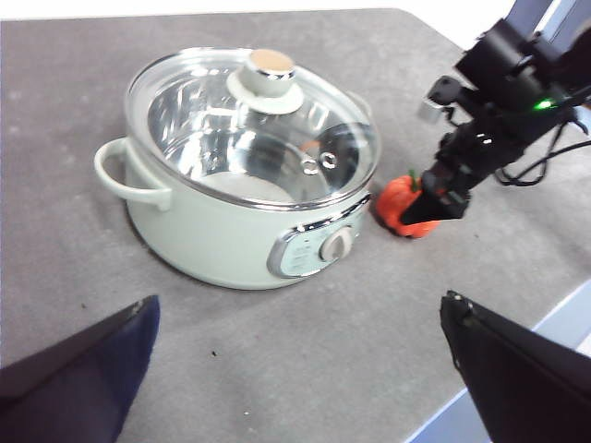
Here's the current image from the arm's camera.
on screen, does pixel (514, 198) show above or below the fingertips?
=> above
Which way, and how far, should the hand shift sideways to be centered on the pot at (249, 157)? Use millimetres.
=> left by 64 mm
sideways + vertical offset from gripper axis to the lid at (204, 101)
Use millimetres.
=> left by 104 mm and up by 35 mm
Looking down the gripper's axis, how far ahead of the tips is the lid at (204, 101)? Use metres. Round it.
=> about 0.35 m
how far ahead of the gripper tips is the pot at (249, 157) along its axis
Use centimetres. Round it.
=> about 39 cm
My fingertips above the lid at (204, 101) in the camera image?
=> no
